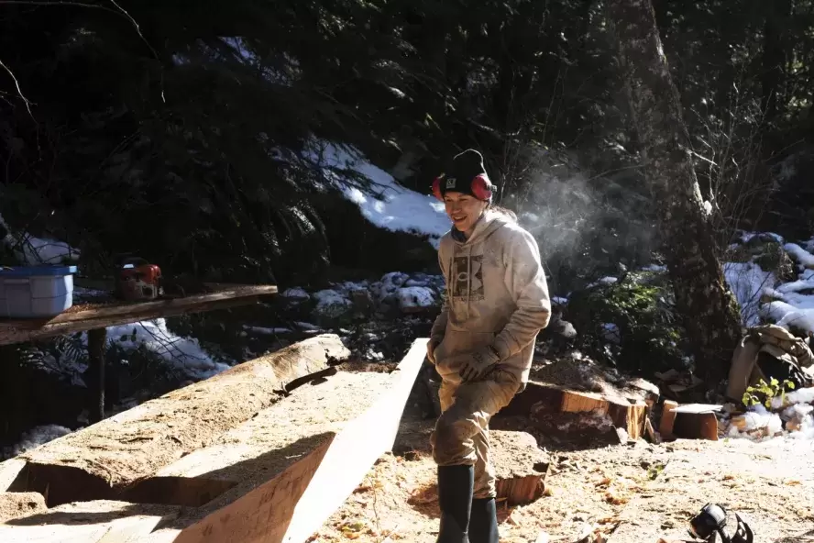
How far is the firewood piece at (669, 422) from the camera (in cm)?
774.6
